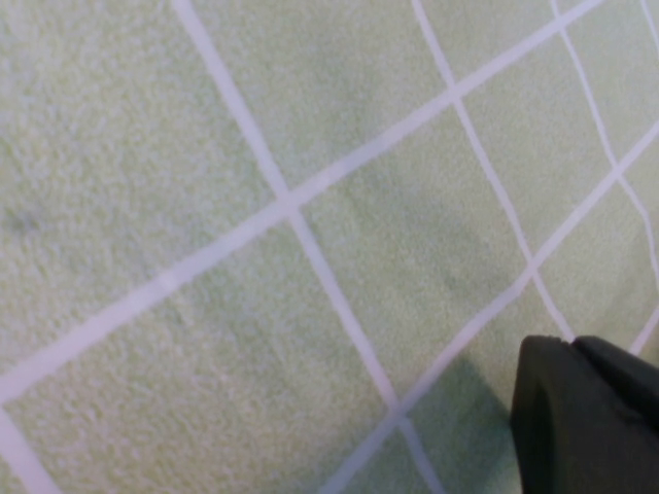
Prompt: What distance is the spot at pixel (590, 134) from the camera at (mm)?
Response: 151 millimetres

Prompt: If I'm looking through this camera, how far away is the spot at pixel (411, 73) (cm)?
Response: 11.4 centimetres

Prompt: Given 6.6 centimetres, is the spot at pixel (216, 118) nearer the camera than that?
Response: no

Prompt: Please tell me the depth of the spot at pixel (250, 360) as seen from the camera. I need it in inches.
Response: 3.4 inches

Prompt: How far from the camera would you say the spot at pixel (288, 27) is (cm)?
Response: 9.8 centimetres

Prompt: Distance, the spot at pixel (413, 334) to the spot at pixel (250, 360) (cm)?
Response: 3.2 centimetres

